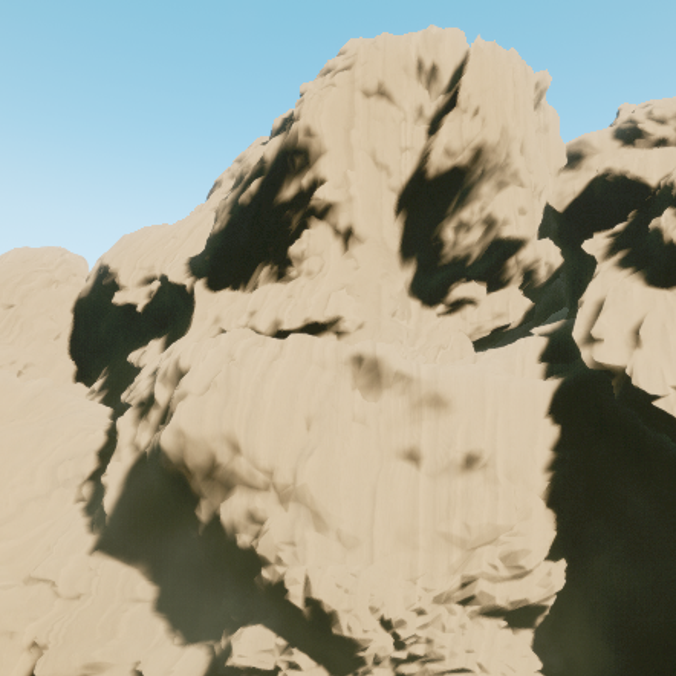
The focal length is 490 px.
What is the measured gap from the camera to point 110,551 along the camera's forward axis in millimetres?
26474

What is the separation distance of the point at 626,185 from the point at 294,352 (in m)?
29.6

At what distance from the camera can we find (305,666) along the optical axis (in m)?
21.2

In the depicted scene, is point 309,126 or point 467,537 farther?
point 309,126

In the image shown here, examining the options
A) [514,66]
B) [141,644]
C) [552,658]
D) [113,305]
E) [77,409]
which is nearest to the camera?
[552,658]

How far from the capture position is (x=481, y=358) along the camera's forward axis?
29.0 metres

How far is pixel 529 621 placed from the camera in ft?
71.0

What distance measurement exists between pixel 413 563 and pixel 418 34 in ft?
96.1

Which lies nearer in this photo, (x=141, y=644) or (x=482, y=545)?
(x=482, y=545)

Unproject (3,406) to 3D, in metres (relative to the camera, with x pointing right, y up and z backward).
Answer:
(-22.48, -4.38, -33.47)

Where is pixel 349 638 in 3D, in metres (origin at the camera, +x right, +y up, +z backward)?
(0.43, -11.48, -20.68)

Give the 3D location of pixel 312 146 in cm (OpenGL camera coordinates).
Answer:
(-147, 1122, -2723)

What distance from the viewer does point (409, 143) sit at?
29585 mm

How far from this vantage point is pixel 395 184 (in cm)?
2949

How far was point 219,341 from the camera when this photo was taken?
26.1 m

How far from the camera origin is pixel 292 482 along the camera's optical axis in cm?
2186

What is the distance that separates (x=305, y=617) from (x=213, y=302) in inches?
692

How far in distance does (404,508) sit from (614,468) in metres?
9.29

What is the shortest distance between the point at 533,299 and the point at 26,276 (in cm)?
4762

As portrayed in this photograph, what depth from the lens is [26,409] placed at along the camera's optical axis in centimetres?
3384

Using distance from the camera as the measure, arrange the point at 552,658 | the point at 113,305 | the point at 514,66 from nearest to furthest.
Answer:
the point at 552,658, the point at 514,66, the point at 113,305

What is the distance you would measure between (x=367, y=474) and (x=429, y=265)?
16.3 m
